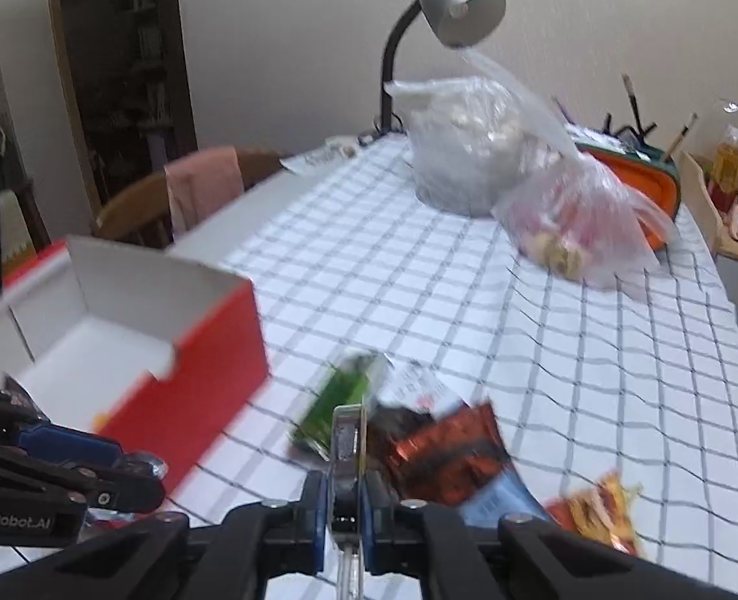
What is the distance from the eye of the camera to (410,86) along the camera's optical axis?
70.2cm

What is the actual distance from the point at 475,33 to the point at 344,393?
2.148 ft

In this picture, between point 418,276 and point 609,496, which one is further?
point 418,276

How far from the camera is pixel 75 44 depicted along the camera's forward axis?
243.1 centimetres

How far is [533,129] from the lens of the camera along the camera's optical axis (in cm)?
53.9

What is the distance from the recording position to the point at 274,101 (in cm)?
114.5

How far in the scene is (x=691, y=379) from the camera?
0.42 m

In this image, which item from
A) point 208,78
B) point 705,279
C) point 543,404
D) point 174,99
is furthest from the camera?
point 174,99

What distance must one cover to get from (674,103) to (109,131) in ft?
10.80

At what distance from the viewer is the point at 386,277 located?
0.57 m

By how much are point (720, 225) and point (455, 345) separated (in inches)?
21.00

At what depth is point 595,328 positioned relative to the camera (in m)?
0.49

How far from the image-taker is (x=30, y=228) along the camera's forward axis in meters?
1.60

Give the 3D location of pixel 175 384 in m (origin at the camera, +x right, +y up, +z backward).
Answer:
(-0.132, -0.055, -0.309)

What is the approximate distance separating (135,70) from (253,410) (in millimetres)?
3343

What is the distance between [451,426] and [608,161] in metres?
0.46

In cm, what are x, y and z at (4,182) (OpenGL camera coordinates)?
(-144.7, 53.6, -151.1)

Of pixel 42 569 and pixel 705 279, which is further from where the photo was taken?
pixel 705 279

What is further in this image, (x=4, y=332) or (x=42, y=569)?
(x=4, y=332)

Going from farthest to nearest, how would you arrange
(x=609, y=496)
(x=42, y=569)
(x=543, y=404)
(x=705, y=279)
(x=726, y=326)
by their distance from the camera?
(x=705, y=279), (x=726, y=326), (x=543, y=404), (x=609, y=496), (x=42, y=569)

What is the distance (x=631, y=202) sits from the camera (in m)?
0.51

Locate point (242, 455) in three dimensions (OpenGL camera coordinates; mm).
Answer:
(-100, -121, -358)

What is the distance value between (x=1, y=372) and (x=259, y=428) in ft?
1.00
